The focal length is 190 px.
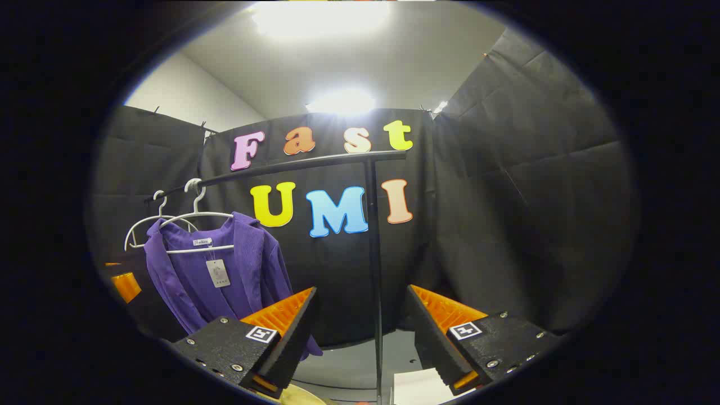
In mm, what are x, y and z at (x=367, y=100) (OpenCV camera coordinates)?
(120, -2373, 2999)

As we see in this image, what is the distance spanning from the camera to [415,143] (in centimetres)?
119.3

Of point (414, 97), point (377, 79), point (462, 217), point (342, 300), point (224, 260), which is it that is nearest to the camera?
point (224, 260)

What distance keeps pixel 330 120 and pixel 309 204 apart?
2.450 ft

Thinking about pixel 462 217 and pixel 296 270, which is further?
pixel 296 270

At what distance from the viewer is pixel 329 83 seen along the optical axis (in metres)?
2.40

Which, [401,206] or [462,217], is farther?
[401,206]

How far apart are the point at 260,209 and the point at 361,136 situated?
3.056ft

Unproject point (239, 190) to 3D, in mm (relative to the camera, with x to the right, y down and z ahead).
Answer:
(-923, -136, 1135)

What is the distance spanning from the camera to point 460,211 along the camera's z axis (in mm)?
806

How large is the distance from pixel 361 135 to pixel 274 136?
692mm

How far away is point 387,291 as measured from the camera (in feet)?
3.55

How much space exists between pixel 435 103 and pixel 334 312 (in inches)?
163.17

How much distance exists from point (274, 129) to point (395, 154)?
1362mm

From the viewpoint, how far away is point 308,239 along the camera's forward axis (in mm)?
1103

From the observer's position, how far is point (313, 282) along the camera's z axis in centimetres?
106.0

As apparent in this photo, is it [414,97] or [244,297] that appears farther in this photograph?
[414,97]

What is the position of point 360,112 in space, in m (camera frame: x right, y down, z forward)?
(-0.005, -0.845, 1.243)

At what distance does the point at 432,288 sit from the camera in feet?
3.48

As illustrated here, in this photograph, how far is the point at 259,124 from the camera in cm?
121.1

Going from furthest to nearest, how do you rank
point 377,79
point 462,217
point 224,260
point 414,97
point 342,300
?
1. point 414,97
2. point 377,79
3. point 342,300
4. point 462,217
5. point 224,260

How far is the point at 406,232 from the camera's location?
1.12 m

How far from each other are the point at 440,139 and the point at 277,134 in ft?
3.98
